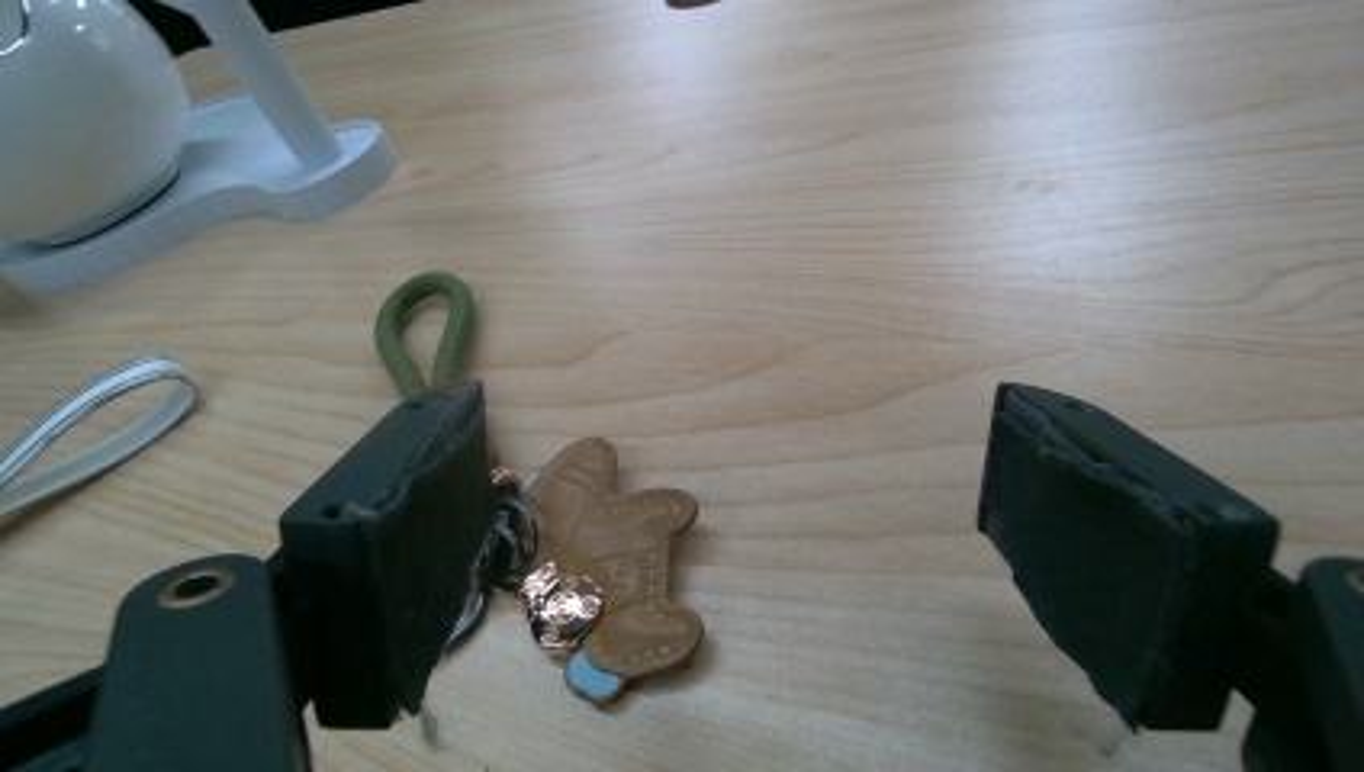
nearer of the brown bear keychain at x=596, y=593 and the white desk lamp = the brown bear keychain
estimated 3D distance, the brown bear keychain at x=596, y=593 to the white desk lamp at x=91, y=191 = 0.325 m
